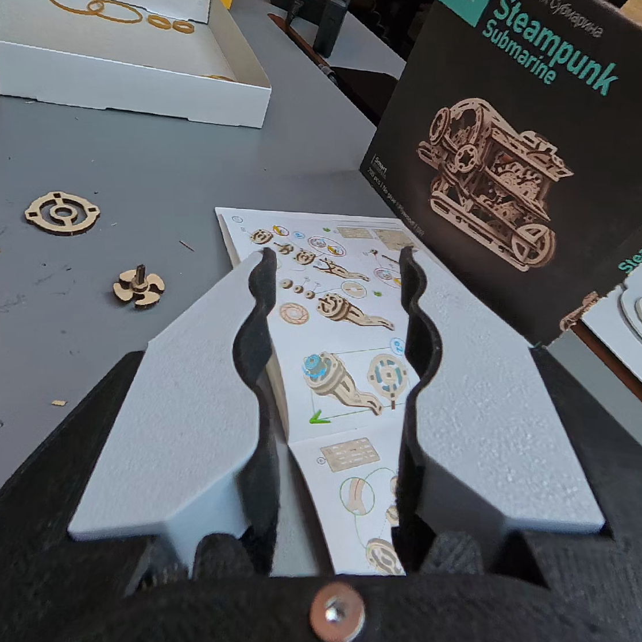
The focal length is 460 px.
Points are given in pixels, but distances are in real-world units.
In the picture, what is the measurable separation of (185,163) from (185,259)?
86 millimetres

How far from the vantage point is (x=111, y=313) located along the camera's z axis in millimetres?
214

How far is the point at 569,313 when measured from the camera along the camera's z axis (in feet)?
0.82

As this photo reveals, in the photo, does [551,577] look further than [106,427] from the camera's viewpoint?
No

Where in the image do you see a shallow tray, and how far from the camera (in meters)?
(128, 92), 0.300 meters

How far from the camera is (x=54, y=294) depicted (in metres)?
0.21

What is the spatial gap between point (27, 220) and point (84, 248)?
30 millimetres

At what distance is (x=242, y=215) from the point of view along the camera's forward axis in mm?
279

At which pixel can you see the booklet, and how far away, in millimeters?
(331, 336), 224 millimeters

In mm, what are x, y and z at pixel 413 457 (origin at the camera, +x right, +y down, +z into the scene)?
(15, 21, 73)

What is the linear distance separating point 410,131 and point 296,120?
11.7 centimetres

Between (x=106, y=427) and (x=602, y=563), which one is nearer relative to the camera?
(x=602, y=563)

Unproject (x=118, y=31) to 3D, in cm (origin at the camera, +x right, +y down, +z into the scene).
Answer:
(-16.6, -23.8, 37.4)

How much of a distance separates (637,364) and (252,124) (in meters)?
0.34

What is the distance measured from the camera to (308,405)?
0.20 meters

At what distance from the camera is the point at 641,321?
1.163 feet

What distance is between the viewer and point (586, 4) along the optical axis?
20.7cm

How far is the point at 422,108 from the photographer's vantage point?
301mm
